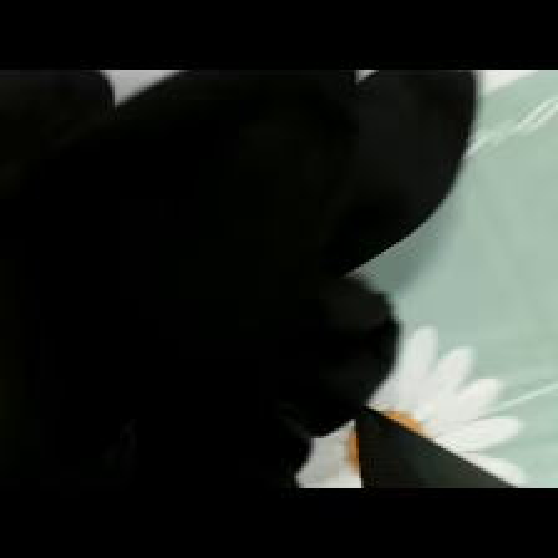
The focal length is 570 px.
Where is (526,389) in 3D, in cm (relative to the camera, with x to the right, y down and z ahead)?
(14.3, 4.0, 28.9)

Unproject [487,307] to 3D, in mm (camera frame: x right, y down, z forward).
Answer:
(122, -1, 284)

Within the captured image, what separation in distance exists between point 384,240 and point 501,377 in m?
0.092

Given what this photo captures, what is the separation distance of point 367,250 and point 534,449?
0.134 m

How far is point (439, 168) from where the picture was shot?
0.268 metres

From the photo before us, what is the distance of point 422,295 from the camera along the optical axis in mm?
285

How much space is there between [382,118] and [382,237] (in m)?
0.055

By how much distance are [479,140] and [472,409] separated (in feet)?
0.437

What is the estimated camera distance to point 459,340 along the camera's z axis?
0.287m

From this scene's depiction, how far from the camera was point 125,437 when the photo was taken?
0.581 feet

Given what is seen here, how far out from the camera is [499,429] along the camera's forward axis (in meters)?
0.292

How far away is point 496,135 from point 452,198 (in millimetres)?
35

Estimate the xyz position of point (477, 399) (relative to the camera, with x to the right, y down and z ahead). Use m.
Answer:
(0.119, 0.046, 0.290)

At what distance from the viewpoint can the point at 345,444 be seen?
0.954ft

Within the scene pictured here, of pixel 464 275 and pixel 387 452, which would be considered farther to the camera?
pixel 464 275

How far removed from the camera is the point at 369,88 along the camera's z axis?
0.266m

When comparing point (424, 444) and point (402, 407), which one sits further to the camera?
point (402, 407)

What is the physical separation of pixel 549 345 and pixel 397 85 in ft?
0.483

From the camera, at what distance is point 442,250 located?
282 mm

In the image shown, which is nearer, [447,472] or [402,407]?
[447,472]

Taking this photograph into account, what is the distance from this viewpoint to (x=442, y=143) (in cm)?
26.7
